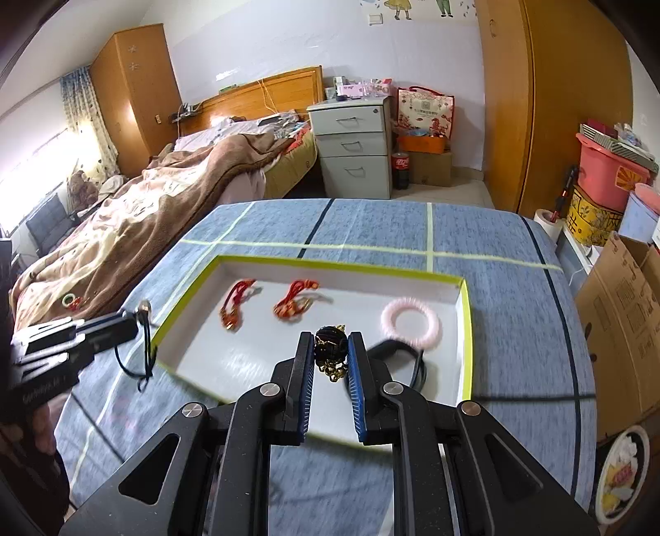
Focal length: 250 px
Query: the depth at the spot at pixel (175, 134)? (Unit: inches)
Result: 69.1
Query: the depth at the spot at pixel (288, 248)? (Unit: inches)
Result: 12.9
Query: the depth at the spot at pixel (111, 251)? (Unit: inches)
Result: 21.1
